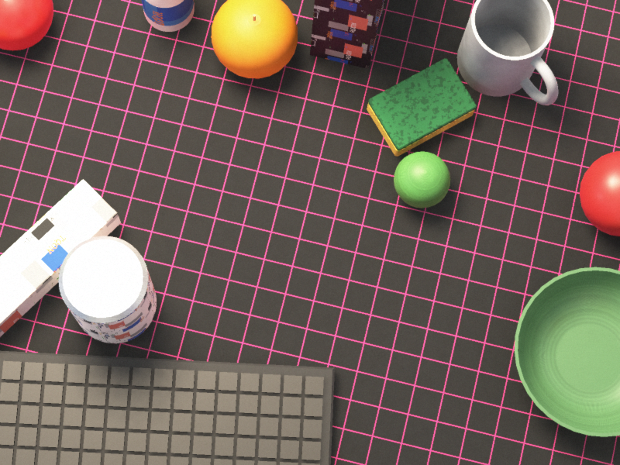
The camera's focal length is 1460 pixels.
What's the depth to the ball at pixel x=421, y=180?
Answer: Around 1.30 meters
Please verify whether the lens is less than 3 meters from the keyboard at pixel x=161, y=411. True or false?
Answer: True
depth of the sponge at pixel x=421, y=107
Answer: Around 1.34 meters
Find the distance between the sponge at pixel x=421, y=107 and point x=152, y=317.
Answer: Around 0.31 meters
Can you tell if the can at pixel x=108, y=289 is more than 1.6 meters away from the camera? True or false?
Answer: False
